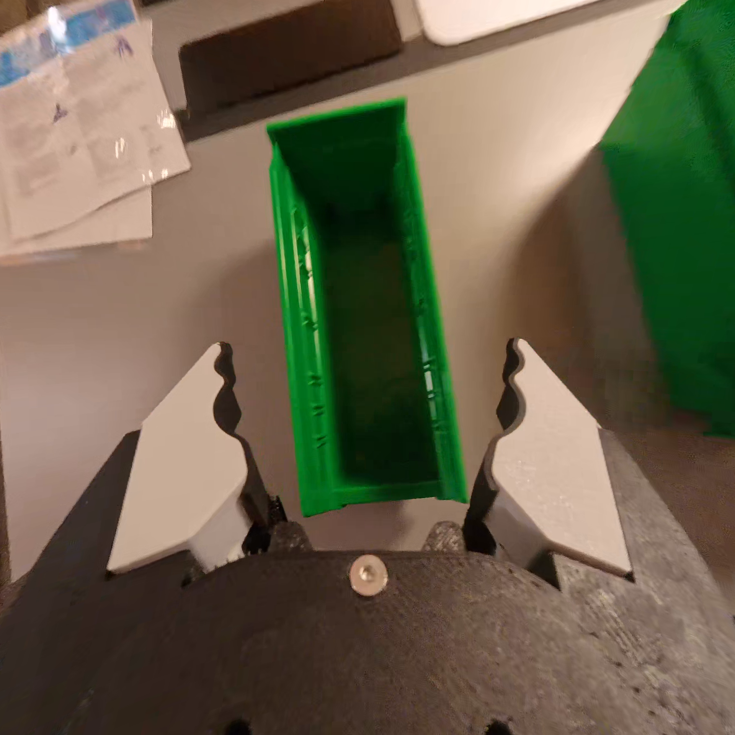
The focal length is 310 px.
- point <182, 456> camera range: 76 millimetres
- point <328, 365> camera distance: 284 millimetres
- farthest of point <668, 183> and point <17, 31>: point <17, 31>
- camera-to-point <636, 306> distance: 283 millimetres
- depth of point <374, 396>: 300 millimetres
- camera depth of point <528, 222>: 302 millimetres
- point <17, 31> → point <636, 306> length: 792 millimetres
